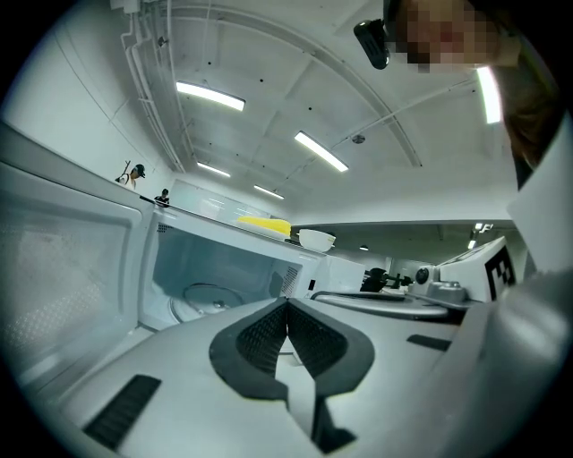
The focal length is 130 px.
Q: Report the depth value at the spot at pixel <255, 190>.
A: Somewhere near 4836 mm.
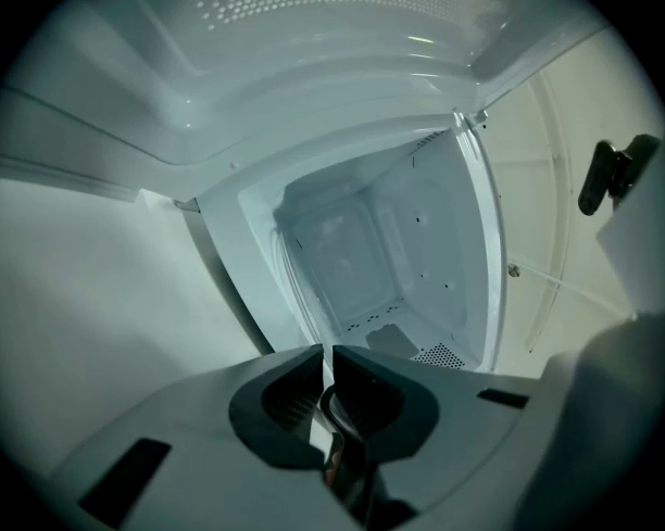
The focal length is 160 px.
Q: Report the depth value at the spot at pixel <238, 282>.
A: Somewhere near 95 mm.
